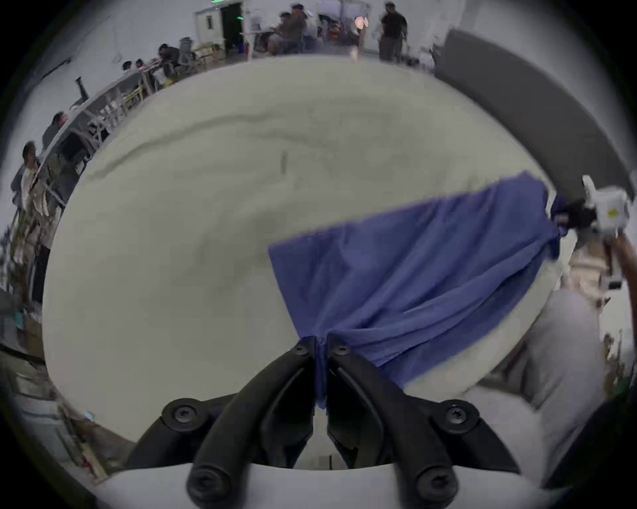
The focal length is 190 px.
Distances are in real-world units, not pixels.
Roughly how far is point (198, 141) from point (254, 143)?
0.401ft

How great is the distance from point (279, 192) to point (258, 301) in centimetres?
12.5

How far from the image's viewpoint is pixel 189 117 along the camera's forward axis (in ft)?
1.003

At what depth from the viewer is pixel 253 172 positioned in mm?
224

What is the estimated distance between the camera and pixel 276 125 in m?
0.274

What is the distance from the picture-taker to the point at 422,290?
6.66 inches

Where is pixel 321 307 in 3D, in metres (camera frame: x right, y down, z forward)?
(0.003, 0.047, 0.165)

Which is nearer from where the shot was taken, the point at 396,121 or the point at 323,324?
the point at 323,324

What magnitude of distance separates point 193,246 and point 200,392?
15.3cm

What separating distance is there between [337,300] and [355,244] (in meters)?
0.059

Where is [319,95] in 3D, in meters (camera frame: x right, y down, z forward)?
(0.003, -0.378, 0.344)

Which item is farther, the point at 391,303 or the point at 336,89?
the point at 336,89

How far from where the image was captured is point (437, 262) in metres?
0.180

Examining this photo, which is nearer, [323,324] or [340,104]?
[323,324]

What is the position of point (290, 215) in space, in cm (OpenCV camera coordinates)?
(-3.1, -4.3, 19.9)

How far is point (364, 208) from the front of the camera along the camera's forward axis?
0.207 m

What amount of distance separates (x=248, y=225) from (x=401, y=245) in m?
0.164

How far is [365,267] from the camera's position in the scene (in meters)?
0.175

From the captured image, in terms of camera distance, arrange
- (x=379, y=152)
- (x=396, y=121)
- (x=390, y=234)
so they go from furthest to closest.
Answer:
(x=396, y=121), (x=379, y=152), (x=390, y=234)

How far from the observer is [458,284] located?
0.173 metres

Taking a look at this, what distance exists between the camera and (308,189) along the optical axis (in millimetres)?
215

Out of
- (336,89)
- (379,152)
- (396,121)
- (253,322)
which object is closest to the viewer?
(253,322)

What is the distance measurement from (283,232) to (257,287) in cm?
6.2
